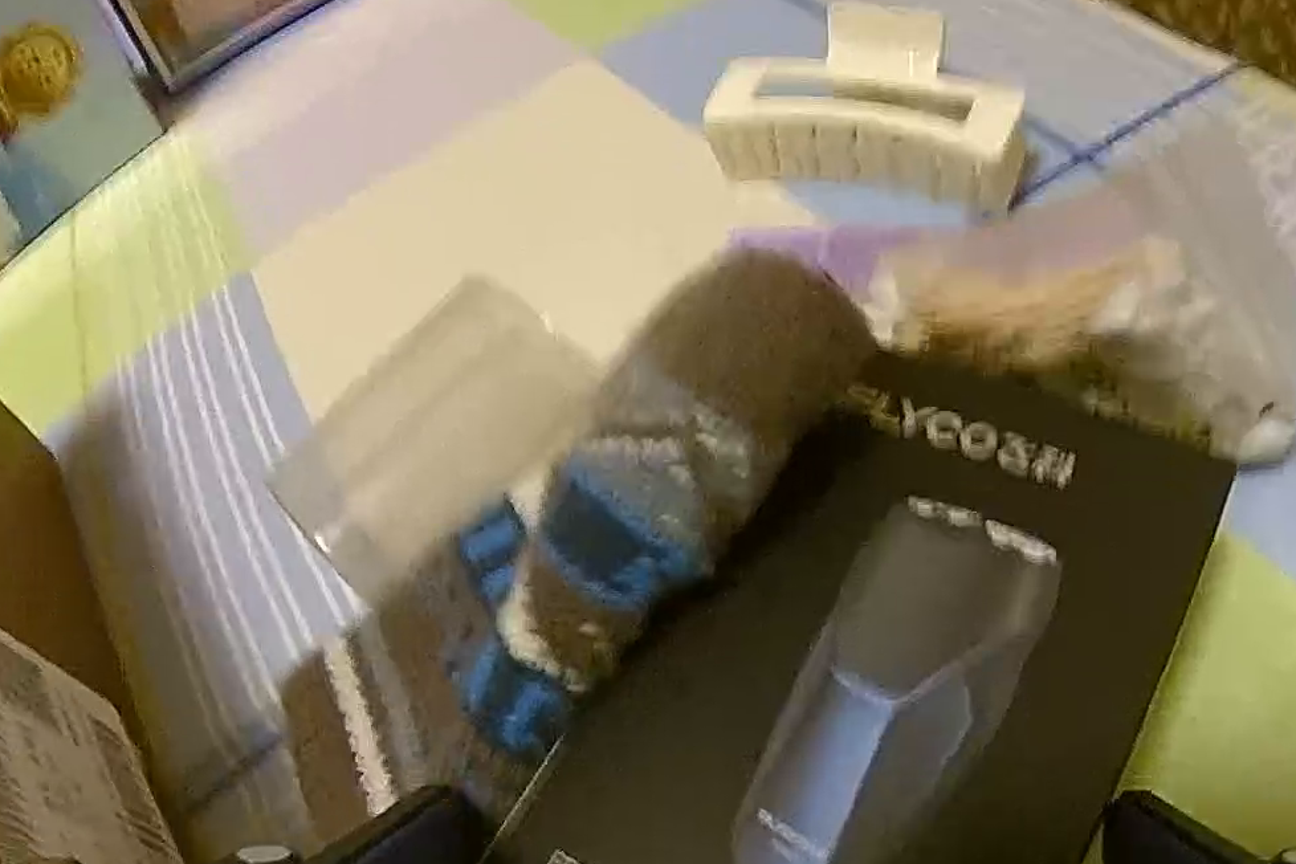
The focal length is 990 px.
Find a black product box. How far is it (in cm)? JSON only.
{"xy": [809, 839], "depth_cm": 12.9}
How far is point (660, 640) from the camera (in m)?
0.15
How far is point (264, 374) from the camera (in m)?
0.27
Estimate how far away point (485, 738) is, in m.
0.14
